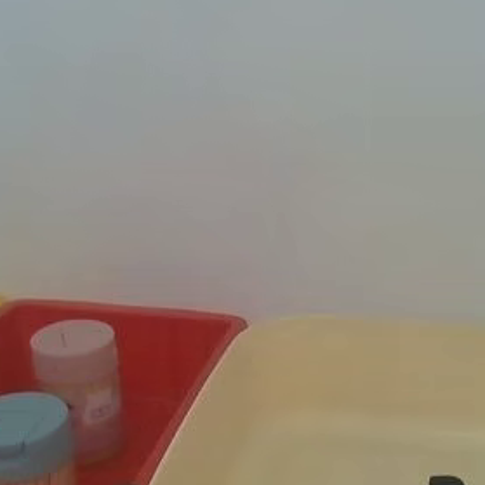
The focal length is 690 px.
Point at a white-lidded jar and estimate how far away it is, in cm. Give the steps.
Location: (72, 352)
Edge pixels: (70, 320), (88, 461)
Size in the image = √((88 − 70)² + (461 − 320)²) = 142 px
True size ≈ 8.7 cm
Distance = focal length × true size / size in the image = 690 × 8.7 / 142 = 42.3 cm
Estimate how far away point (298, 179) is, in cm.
48.5
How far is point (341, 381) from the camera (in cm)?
46.4
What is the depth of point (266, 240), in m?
0.509
